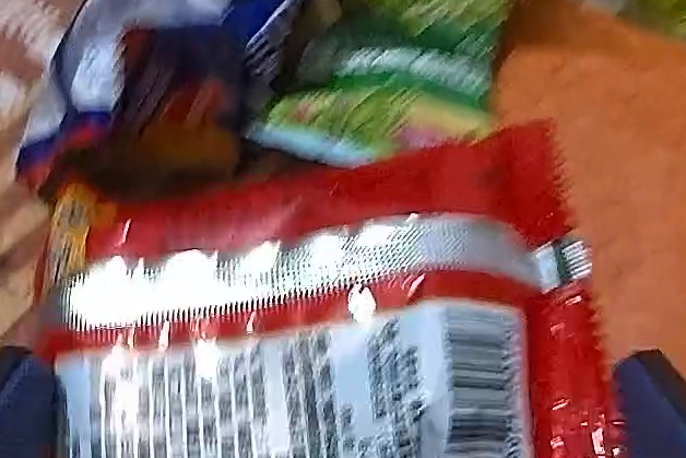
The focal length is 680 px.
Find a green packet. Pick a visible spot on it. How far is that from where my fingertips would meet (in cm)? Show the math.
Where the fingertips would meet: at (334, 360), depth ≈ 12.9 cm
Green packet: at (399, 77), depth ≈ 13.7 cm
Forward = object depth - fingertip depth = 13.7 - 12.9 = 0.8 cm
Right of the fingertips ≈ 1.3 cm
Down from the fingertips ≈ -5.6 cm
Total distance = √(forward² + right² + down²) = √(0.8² + 1.3² + (-5.6)²) = 5.8 cm
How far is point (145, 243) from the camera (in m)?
0.109
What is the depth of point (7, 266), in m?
0.157
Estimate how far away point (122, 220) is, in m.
0.114
